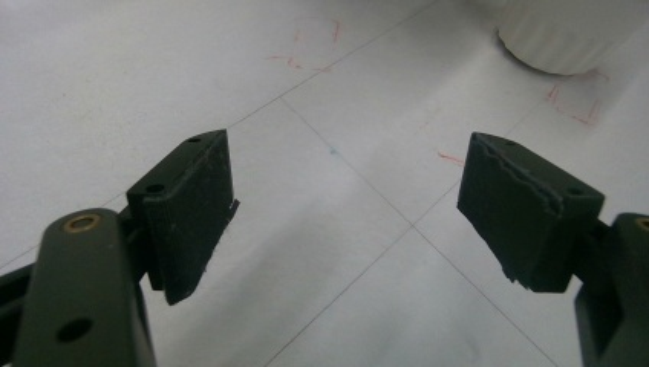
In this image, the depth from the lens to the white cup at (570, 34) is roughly 0.162 meters.
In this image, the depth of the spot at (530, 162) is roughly 0.083 meters.
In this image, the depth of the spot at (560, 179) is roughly 0.076 meters.
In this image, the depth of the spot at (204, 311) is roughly 0.121 meters.
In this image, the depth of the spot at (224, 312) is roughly 0.121 meters.
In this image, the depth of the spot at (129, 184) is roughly 0.142 meters.
